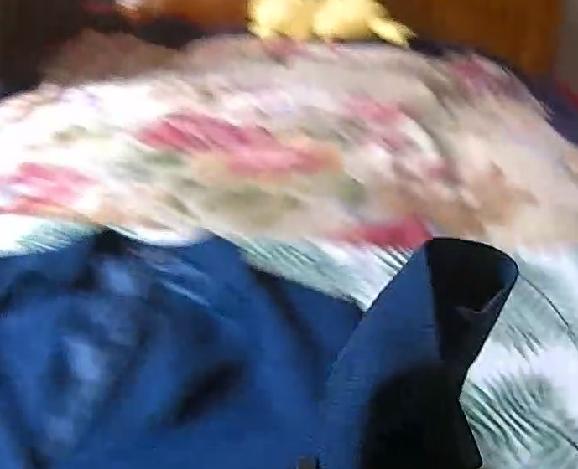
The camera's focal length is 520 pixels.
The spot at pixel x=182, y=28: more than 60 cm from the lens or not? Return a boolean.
true
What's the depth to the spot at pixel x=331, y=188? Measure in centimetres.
69.3 cm
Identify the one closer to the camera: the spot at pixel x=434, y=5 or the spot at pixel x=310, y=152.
the spot at pixel x=310, y=152
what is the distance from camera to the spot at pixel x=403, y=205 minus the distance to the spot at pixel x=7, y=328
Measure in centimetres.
23.3 cm
